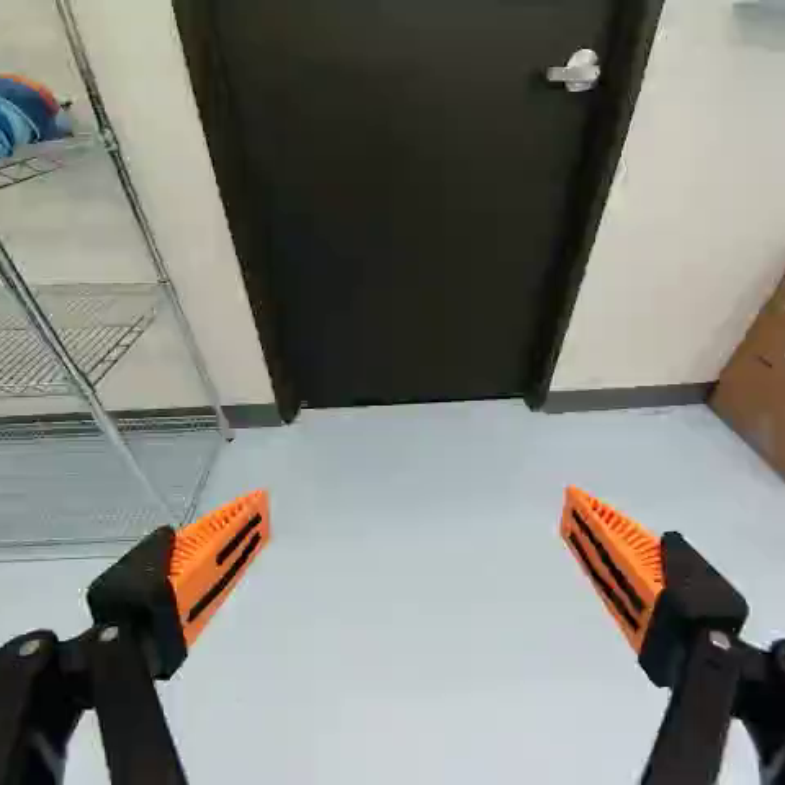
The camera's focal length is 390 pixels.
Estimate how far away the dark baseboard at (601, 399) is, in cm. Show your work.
Physical size ≈ 64.1 cm
Endpoints: (544, 403), (709, 392)
Apparent size = √((709 − 544)² + (403 − 392)²) = 165 px
Distance from the camera = focal length × physical size ÷ apparent size = 390 × 64.1 ÷ 165 = 151.5 cm
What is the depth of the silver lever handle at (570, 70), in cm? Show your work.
Physical size ≈ 11.8 cm
Endpoints: (547, 70), (599, 70)
Apparent size = 599 − 547 = 52 px
Distance from the camera = focal length × physical size ÷ apparent size = 390 × 11.8 ÷ 52 = 88.5 cm
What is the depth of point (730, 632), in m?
0.109
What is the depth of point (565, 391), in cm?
143.1
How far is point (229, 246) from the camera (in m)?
1.038
